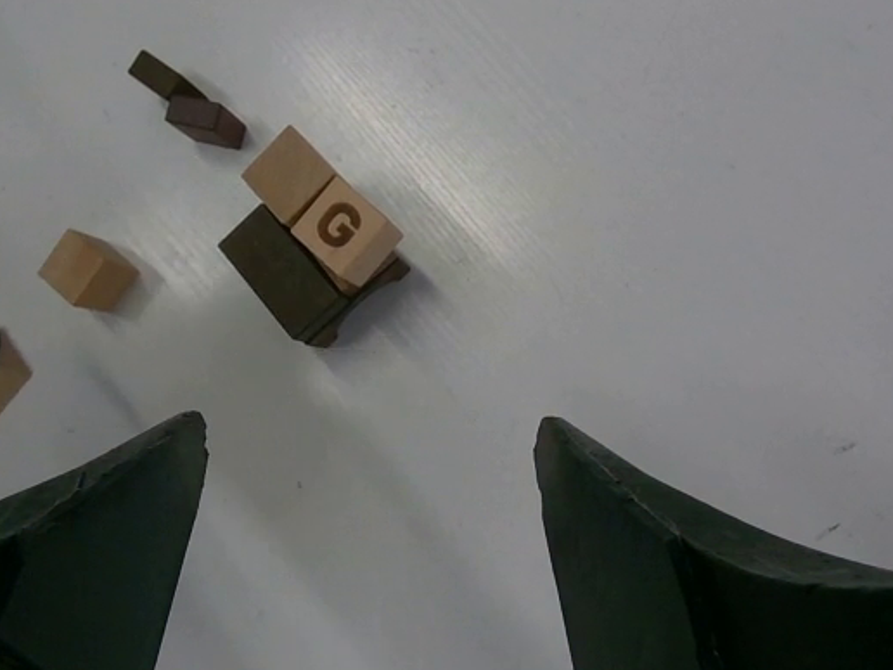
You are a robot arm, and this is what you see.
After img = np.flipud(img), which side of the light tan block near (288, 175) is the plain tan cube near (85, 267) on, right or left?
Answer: left
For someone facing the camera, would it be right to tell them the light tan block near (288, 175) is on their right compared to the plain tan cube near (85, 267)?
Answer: no
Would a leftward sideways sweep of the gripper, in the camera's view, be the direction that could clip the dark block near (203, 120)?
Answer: yes
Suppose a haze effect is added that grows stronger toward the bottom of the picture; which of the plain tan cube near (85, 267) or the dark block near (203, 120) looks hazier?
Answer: the plain tan cube
